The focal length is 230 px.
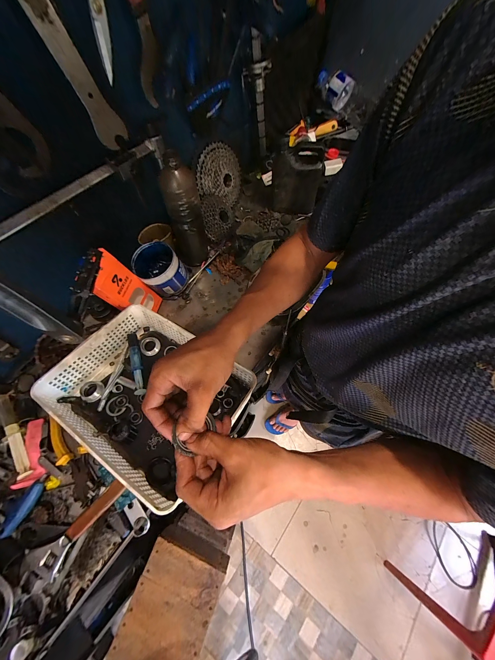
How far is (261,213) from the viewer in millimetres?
719

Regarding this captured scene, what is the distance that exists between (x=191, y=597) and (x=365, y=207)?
3.626ft

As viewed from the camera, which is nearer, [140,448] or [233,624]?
[140,448]

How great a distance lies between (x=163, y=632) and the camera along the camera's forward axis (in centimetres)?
67.1

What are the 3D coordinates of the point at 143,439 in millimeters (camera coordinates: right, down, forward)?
(-195, 204, 422)

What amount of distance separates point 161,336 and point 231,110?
0.603 meters

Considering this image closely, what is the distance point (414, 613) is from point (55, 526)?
57.54 inches

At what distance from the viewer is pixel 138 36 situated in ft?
1.217

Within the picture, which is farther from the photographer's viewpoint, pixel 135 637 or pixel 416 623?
pixel 416 623

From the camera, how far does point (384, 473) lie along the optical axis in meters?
0.260

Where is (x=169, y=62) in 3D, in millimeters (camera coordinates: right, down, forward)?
(-128, -437, 370)

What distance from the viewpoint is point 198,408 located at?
9.16 inches

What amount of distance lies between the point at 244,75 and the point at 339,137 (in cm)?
41.1

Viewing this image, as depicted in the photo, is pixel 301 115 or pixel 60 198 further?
pixel 301 115

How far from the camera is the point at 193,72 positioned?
42.1 centimetres

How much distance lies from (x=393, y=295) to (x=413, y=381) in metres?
0.085

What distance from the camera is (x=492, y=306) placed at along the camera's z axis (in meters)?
0.150

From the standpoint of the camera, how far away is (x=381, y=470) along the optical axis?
26.1 centimetres

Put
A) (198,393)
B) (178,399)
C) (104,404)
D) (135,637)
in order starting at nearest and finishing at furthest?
(198,393), (178,399), (104,404), (135,637)

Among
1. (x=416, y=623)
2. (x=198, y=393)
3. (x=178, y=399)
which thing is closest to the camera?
(x=198, y=393)

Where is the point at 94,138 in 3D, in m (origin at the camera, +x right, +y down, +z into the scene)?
(-0.255, -0.319, 0.376)

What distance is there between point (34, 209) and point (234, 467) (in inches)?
19.08

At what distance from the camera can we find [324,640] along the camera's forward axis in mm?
934
